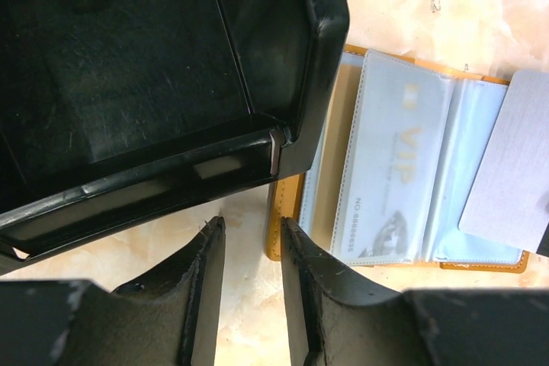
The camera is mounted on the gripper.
What forward distance along the approach axis separates the fingertips from the black box at pixel (113, 91)?
A) 3.5 centimetres
B) 7.5 centimetres
C) 1.6 centimetres
-> A)
you're the gripper. is the silver credit card at pixel (525, 152) less than 6 centimetres from your fingertips?
A) No
B) Yes
-> A)
Camera view: the pale VIP card at pixel (396, 160) left or right of the gripper?
A) right
B) left
-> A)
